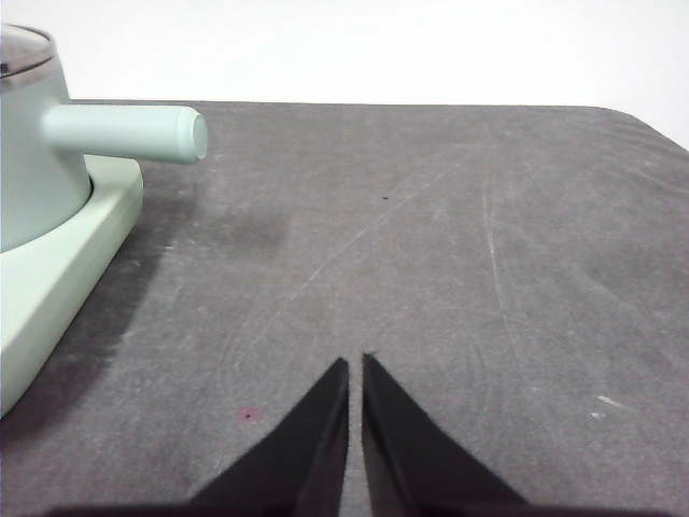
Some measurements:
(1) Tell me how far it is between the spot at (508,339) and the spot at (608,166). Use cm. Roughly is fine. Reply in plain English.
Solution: Going straight from the spot at (508,339) to the spot at (608,166) covers 34 centimetres.
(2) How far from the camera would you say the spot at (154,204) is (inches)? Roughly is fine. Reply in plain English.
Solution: Relative to the camera, the spot at (154,204) sits at a depth of 17 inches.
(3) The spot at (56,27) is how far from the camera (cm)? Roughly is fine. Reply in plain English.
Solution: Looking through the camera, the spot at (56,27) is about 62 centimetres away.
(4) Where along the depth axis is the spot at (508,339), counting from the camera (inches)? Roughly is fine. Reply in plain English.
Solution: In camera coordinates, the spot at (508,339) has a depth of 12 inches.
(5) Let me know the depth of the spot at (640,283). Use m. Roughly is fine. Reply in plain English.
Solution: In camera coordinates, the spot at (640,283) has a depth of 0.36 metres.
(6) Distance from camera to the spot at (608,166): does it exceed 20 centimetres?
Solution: Yes
